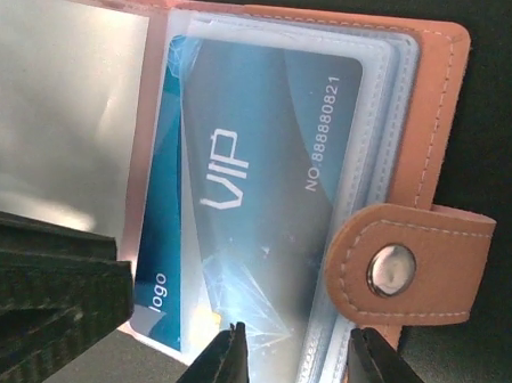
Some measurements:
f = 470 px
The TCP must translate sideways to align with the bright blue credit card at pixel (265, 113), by 0.9 centimeters to the left.
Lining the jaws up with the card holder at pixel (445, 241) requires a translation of 2.8 centimeters to the right and 2.5 centimeters up.
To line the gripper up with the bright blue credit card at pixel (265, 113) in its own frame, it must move 4.1 centimeters up.
